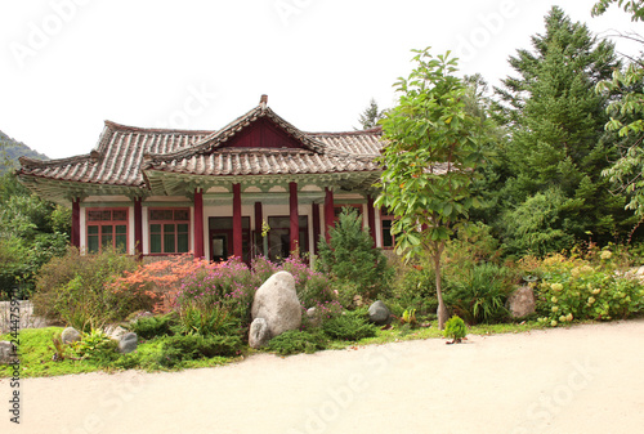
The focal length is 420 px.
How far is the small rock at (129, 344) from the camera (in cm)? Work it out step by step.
Endpoints: (128, 332), (128, 352)
Real span ≈ 31.2 cm
Span in pixels = 352 - 332 = 20 px
Depth = focal length × real span / span in pixels = 420 × 31.2 / 20 = 655.2 cm
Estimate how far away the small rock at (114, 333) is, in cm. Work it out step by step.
Endpoints: (104, 331), (128, 331)
Real span ≈ 39.0 cm
Span in pixels = 128 - 104 = 24 px
Depth = focal length × real span / span in pixels = 420 × 39.0 / 24 = 682.5 cm
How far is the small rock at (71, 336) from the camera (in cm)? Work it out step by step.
Endpoints: (60, 335), (81, 335)
Real span ≈ 31.7 cm
Span in pixels = 81 - 60 = 21 px
Depth = focal length × real span / span in pixels = 420 × 31.7 / 21 = 634.0 cm
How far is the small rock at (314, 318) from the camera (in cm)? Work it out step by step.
Endpoints: (313, 306), (313, 327)
Real span ≈ 35.2 cm
Span in pixels = 327 - 306 = 21 px
Depth = focal length × real span / span in pixels = 420 × 35.2 / 21 = 704.0 cm
